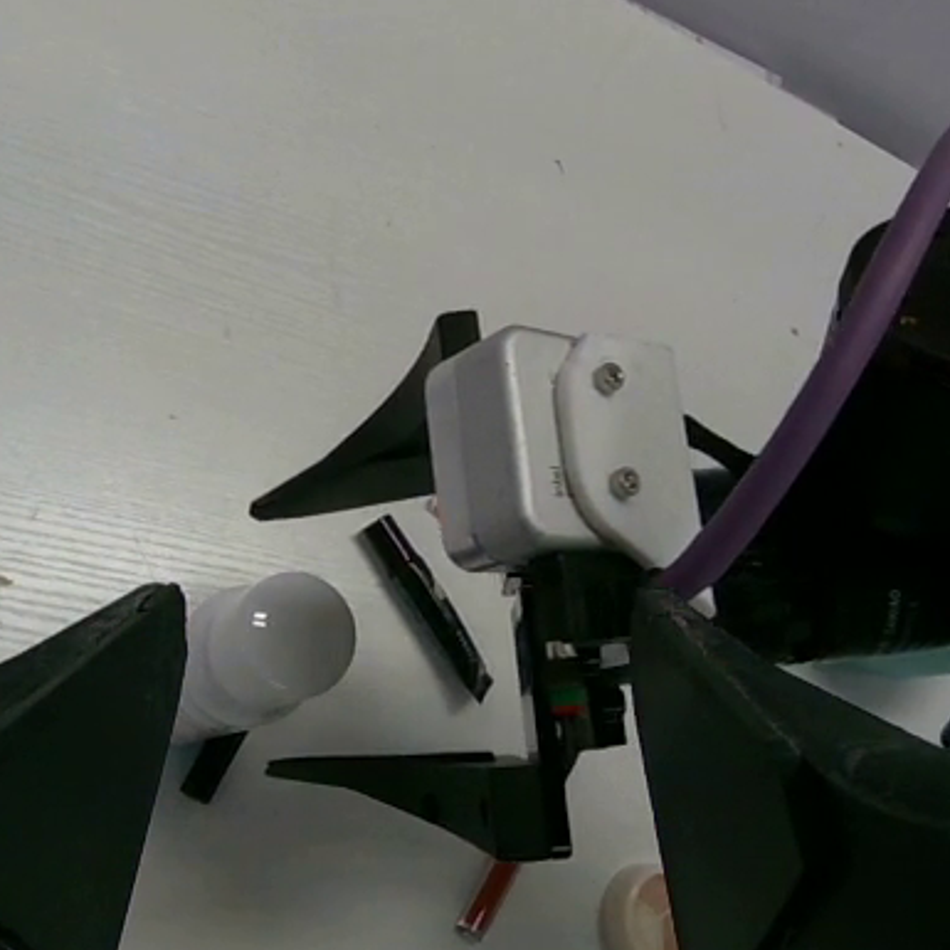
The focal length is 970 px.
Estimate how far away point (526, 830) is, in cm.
21.3
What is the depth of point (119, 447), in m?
0.418
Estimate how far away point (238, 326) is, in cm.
46.2
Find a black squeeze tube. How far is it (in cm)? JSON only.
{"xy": [388, 544], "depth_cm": 45.3}
